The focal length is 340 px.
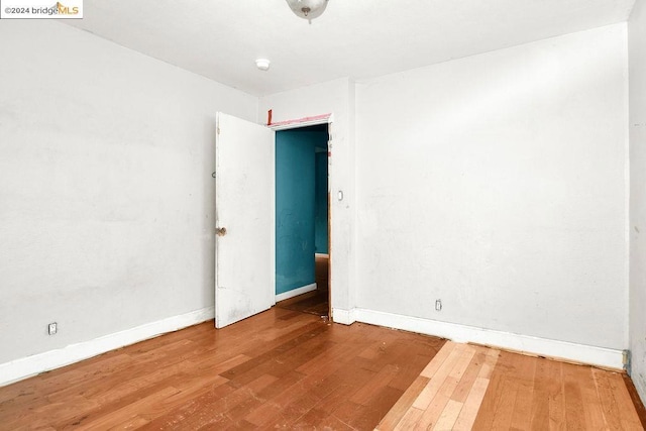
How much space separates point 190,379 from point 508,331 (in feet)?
8.66

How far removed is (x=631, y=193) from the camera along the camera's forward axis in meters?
2.52

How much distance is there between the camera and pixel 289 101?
4.07 metres

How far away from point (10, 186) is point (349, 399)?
109 inches

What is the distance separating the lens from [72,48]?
2688 millimetres

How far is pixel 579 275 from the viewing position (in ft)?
8.91

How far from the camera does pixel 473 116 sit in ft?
10.3

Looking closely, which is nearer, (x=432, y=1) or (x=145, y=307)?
(x=432, y=1)

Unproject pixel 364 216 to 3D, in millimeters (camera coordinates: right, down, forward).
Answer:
(466, 11, 3750)

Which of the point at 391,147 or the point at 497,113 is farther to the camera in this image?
the point at 391,147

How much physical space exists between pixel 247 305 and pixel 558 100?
11.8ft

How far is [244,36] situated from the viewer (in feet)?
9.21

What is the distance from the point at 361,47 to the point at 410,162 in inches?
46.7

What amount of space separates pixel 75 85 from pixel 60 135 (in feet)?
1.44

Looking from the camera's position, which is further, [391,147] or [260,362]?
[391,147]

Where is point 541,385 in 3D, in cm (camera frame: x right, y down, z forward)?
(153, 119, 236)

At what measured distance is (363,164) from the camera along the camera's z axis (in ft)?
12.3

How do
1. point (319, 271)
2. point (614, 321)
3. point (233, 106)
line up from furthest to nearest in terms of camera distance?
point (319, 271), point (233, 106), point (614, 321)

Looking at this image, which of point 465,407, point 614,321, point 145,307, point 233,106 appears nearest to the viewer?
point 465,407

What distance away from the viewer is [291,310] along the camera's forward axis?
416 centimetres

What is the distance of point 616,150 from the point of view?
8.55 feet

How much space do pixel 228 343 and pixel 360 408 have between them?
1495mm

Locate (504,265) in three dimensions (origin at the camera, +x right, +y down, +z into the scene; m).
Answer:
(1.61, 0.45, 3.00)
